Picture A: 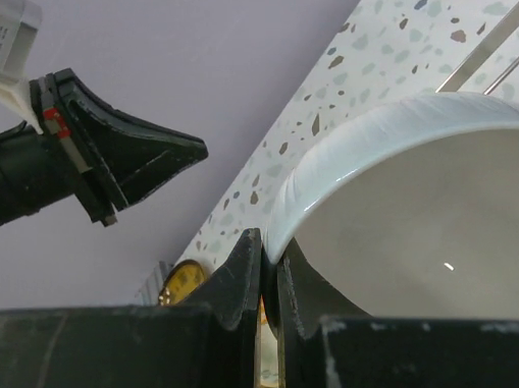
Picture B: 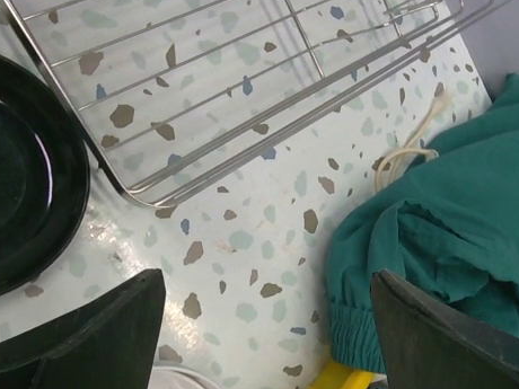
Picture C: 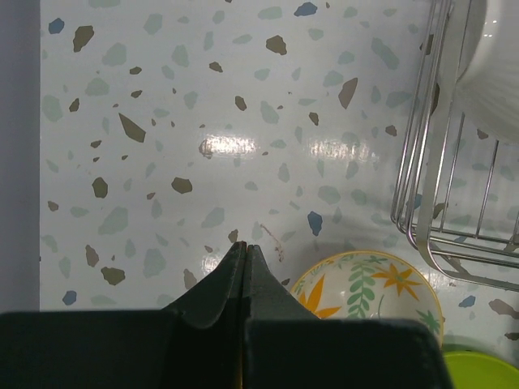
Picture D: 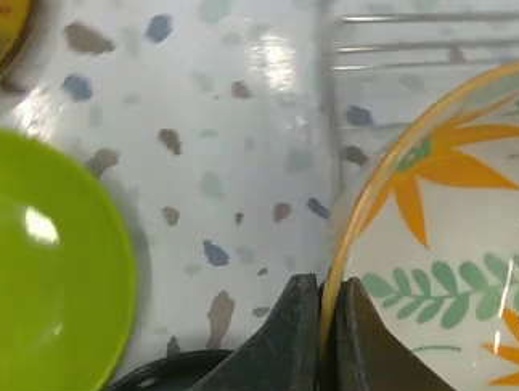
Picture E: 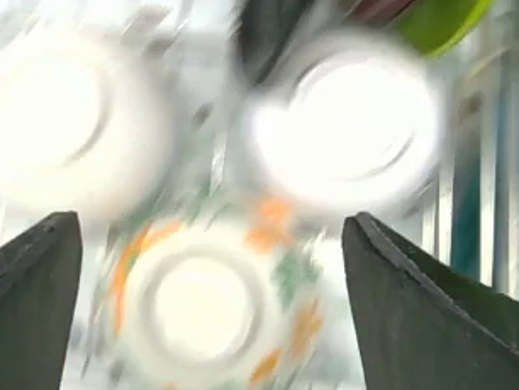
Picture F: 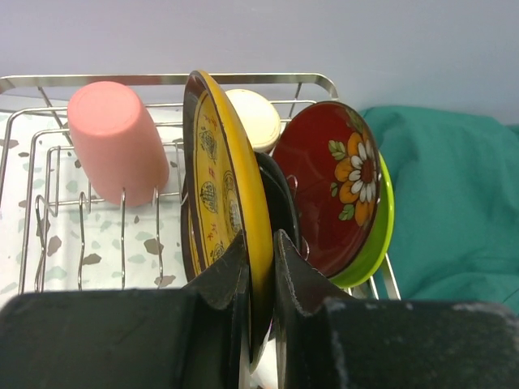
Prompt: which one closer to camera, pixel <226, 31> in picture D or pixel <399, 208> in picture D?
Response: pixel <399, 208> in picture D

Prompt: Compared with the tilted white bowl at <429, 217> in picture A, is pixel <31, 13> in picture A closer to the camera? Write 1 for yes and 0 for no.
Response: 0

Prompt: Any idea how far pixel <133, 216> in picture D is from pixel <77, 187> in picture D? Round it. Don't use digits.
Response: three centimetres

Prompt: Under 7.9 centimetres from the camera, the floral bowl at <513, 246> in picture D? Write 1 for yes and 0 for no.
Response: 0

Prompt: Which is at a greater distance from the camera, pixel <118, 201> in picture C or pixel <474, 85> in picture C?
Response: pixel <118, 201> in picture C

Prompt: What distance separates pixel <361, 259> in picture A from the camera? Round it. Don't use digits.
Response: sixteen centimetres

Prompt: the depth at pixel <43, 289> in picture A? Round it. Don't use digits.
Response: sixty-eight centimetres

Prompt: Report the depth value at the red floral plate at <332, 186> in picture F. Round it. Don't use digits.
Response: twenty-eight centimetres

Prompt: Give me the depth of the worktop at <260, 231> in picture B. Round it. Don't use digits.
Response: thirty-seven centimetres

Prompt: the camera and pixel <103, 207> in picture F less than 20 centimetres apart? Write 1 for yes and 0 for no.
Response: 0

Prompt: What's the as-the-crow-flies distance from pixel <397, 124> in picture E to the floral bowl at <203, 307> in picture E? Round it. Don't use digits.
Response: thirteen centimetres

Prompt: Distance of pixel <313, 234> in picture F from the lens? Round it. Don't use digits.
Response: twenty-nine centimetres

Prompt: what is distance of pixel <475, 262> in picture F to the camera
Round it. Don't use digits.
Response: thirty-three centimetres

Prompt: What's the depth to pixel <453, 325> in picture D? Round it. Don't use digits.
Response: seventeen centimetres

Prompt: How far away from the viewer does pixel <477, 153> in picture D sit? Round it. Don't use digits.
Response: sixteen centimetres

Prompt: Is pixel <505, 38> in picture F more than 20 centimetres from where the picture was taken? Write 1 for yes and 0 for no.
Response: 1

